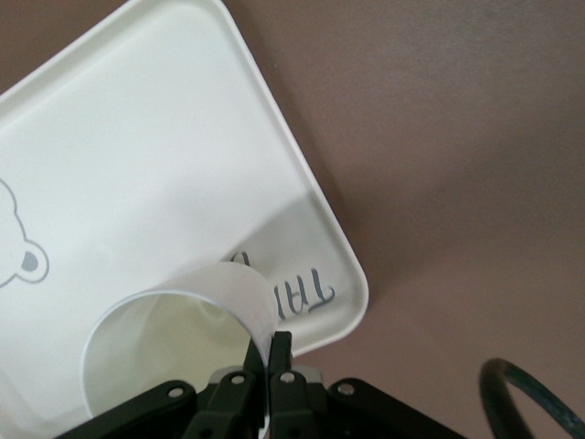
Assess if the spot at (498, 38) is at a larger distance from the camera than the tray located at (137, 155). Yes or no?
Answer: no
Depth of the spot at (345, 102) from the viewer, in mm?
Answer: around 194 millimeters
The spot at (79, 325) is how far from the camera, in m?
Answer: around 0.246 meters
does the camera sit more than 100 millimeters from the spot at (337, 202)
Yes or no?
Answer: yes
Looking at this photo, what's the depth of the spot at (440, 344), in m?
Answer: around 0.219 meters
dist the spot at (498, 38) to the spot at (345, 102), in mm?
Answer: around 82 millimeters
